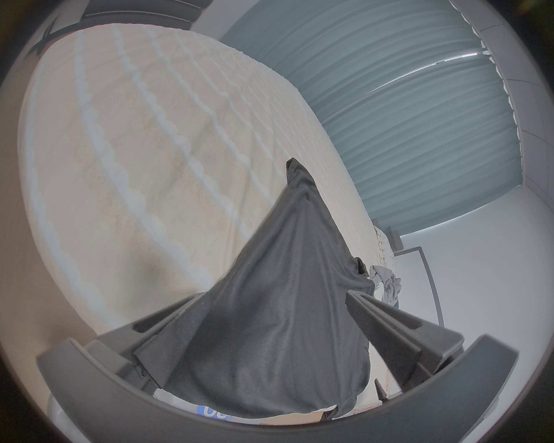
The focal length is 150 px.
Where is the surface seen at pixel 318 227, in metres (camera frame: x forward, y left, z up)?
(0.322, -0.094, -0.012)

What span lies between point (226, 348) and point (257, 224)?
146 millimetres

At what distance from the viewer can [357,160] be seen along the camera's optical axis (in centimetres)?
142.7

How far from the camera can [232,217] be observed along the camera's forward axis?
171 millimetres

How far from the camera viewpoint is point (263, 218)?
21.0 centimetres

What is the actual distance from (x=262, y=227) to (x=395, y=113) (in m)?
1.757

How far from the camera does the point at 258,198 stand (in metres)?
0.216

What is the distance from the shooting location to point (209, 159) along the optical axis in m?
0.168

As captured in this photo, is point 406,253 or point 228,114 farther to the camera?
point 406,253

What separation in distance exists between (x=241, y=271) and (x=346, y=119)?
1.702 meters

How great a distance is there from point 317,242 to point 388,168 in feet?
5.381

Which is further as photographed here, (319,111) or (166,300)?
(319,111)

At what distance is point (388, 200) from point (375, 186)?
246mm

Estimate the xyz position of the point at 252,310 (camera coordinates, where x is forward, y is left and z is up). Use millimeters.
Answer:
(143, 26, -93)

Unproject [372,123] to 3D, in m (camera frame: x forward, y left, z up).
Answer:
(1.152, -0.948, 0.972)

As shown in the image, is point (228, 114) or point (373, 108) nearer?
point (228, 114)

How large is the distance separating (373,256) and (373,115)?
4.344ft

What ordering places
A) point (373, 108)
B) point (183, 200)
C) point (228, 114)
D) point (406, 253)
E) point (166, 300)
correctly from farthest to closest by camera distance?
point (406, 253)
point (373, 108)
point (228, 114)
point (183, 200)
point (166, 300)

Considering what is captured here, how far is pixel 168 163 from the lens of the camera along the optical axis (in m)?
0.126

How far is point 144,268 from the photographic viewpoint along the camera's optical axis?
9.1 centimetres

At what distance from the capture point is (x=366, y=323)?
0.066 meters

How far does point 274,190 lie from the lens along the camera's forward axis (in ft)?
0.827

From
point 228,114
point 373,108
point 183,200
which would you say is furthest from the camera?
point 373,108
